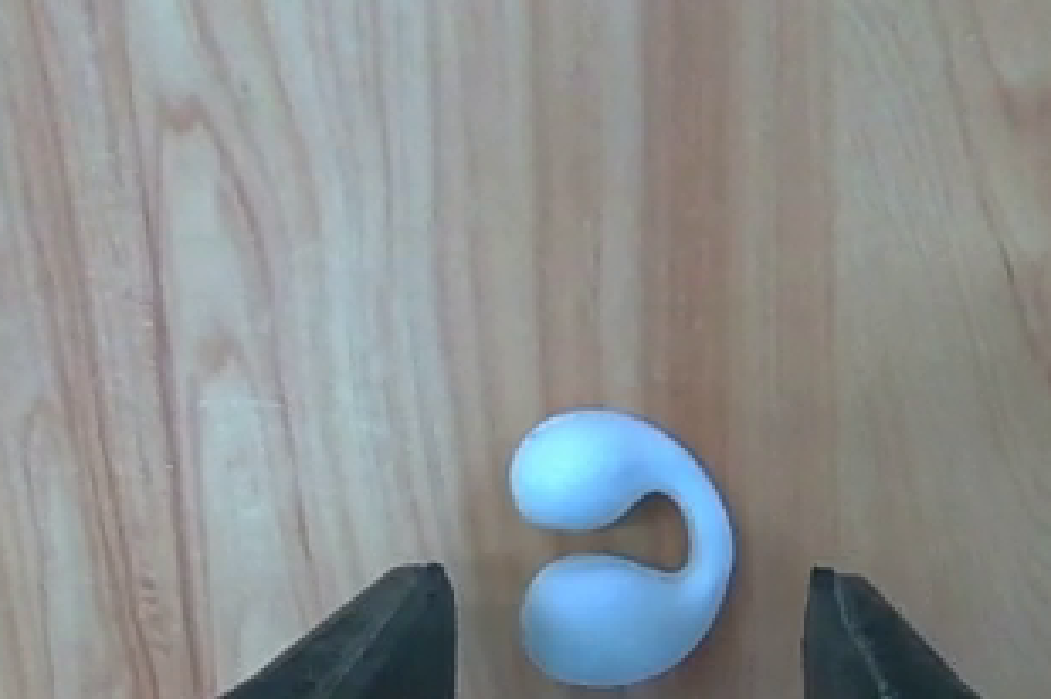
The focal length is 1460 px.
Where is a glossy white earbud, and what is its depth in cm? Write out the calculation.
Location: (615, 615)
Edges: (614, 412), (635, 682)
Size in the image = sqrt((635 - 614)^2 + (682 - 412)^2) = 271 px
Actual size ≈ 2.9 cm
Depth = focal length * actual size / size in the image = 1460 * 2.9 / 271 = 15.6 cm
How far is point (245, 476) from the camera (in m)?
0.158
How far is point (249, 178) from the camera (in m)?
0.149
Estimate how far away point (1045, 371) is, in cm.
15.0
